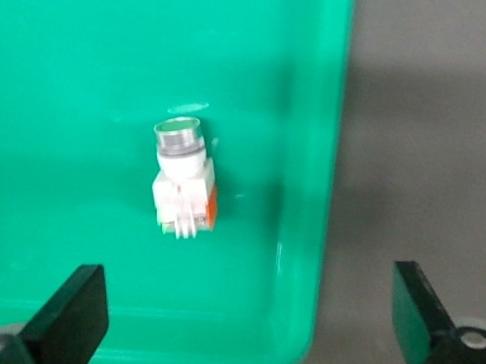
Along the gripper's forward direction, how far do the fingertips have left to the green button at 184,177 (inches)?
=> Around 4.6 in to go.
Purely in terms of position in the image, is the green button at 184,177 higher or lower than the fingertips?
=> In the image, the green button at 184,177 appears higher than the fingertips.
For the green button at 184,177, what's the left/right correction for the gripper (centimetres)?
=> For the green button at 184,177: 4.6 cm left.
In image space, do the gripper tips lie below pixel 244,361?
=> No.
